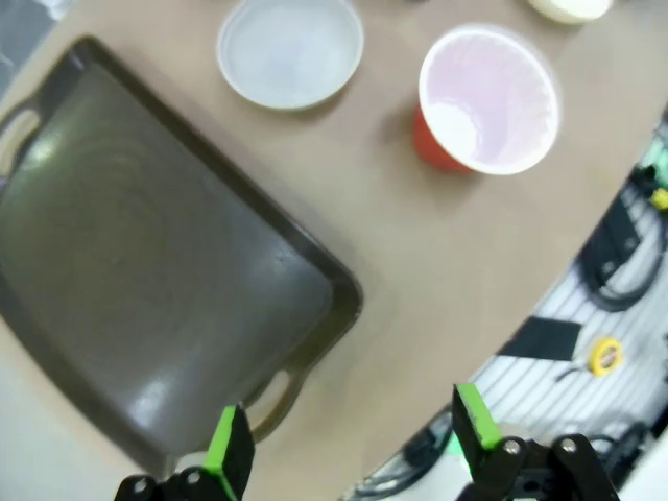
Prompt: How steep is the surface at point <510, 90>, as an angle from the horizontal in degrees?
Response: 70 degrees.

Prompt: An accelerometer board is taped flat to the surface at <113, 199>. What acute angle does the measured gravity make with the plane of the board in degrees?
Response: 89 degrees.

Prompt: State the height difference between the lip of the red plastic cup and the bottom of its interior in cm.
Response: 10.5 cm.

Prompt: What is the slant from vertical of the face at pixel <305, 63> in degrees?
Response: 74 degrees.

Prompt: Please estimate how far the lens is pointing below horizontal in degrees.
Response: 86 degrees.

